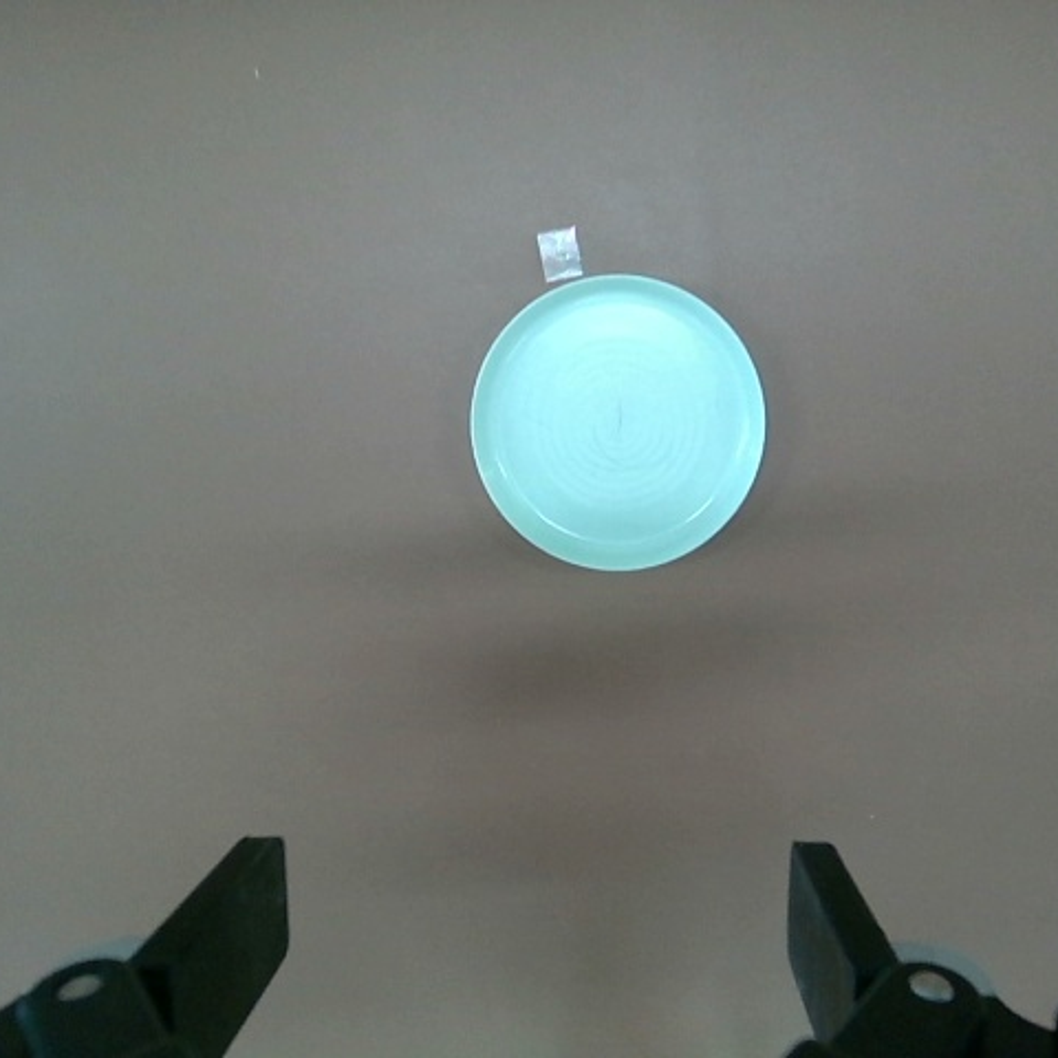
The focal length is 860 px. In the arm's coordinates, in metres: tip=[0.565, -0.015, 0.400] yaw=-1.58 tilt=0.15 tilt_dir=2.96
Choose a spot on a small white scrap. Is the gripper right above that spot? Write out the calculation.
Small white scrap: at (560, 263)
Where the gripper would land: (595, 488)
Offset right in the picture ~ -0.019 m
Offset up in the picture ~ 0.141 m
Picture right, in the arm's axes = (cos(yaw), sin(yaw)) = (cos(-1.58), sin(-1.58)) = (-0.009, -1.000)
Picture up, in the arm's axes = (-sin(yaw), cos(yaw)) = (1.000, -0.009)
Move = offset right * picture right + offset up * picture up = -0.019 * (-0.009, -1.000) + 0.141 * (1.000, -0.009) = (0.141, 0.018) m
New position = tip + move = (0.565, -0.015) + (0.141, 0.018) = (0.706, 0.003) m
Length of the move = sqrt(0.141**2 + 0.018**2) = 0.142 m
Lined up (within 0.02 m)? 0.142 >= 0.02, so no
